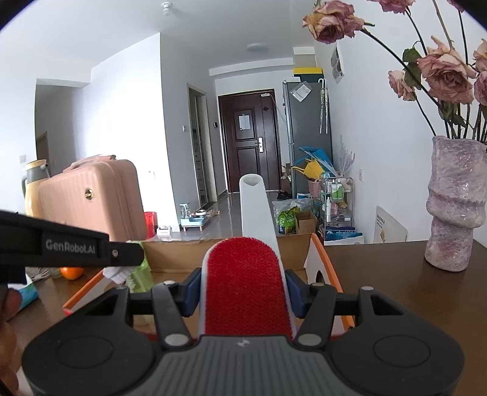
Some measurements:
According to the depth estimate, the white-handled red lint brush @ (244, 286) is 0.12 metres from the camera.
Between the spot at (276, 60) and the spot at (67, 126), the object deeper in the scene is the spot at (276, 60).
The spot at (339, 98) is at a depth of 1.90 metres.
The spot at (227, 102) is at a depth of 4.31 metres.
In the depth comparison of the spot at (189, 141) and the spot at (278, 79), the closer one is the spot at (189, 141).
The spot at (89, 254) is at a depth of 0.09 metres.
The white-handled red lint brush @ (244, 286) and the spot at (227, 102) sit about 4.90 metres from each other.
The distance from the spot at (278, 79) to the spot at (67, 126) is 4.09 metres.
